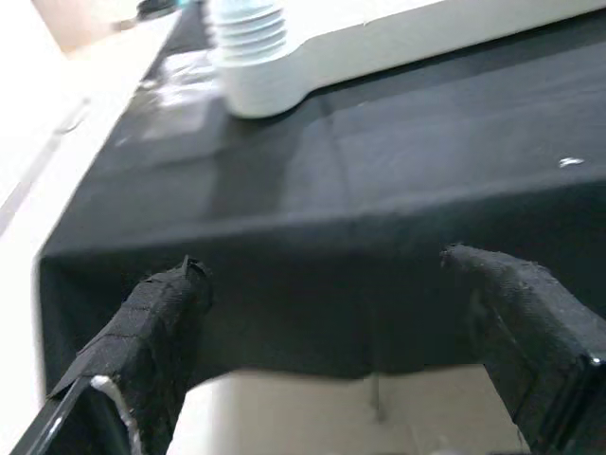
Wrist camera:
Q1. Say the depth of the spot at (157, 437).
A1. About 7.5 centimeters.

Q2. The spot at (401, 87): more than 13 centimeters from the lens or not?
A2. Yes.

Q3. How far does the camera sit from the spot at (506, 162)?
A3. About 22.5 centimeters.

